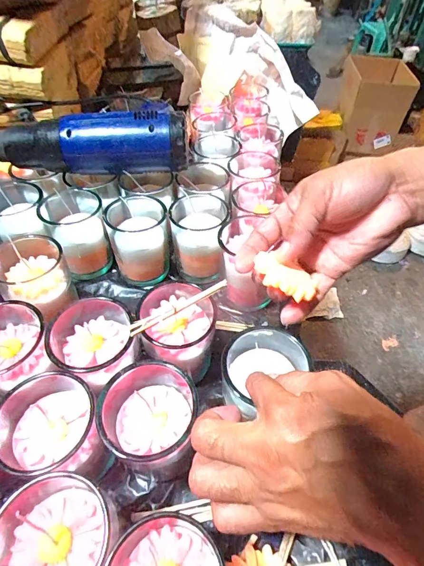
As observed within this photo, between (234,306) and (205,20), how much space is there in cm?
56.8

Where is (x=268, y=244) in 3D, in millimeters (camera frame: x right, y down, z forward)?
(51, -34, 306)

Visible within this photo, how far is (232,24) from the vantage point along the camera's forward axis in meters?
0.637

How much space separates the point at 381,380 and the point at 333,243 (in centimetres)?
103.3

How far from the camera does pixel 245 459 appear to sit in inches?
7.70

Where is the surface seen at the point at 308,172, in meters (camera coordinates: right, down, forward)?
(0.482, -0.551, 1.720)

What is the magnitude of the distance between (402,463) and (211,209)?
352 millimetres

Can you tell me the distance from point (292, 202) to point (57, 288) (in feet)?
0.829

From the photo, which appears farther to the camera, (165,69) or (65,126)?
(165,69)

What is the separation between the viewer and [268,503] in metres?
0.196

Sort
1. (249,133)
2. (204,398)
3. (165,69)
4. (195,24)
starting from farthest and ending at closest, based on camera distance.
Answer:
(165,69) → (195,24) → (249,133) → (204,398)

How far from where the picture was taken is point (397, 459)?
179mm

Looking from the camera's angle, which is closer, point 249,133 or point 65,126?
point 65,126

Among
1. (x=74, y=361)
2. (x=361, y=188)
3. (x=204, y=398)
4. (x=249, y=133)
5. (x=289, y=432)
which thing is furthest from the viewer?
(x=249, y=133)

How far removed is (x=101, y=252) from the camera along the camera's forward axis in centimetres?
43.9

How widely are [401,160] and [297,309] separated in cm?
14.1

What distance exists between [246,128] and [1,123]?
37.2 cm

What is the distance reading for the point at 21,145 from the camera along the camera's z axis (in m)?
0.416

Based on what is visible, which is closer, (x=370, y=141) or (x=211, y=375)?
(x=211, y=375)

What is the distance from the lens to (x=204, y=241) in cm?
41.3

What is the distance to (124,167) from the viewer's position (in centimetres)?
42.7

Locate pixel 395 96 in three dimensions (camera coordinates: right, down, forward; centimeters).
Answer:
(82.9, -84.2, 155.7)

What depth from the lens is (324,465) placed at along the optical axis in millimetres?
182
